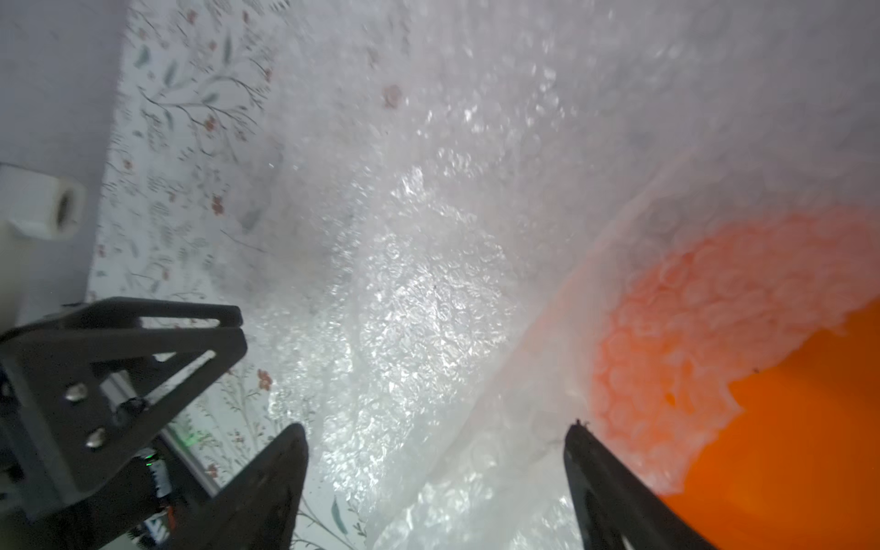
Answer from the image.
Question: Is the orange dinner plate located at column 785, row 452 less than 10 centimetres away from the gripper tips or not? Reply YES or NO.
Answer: NO.

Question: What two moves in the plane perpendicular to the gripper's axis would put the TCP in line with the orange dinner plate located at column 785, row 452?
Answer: Right: 15.8 centimetres and down: 4.3 centimetres.

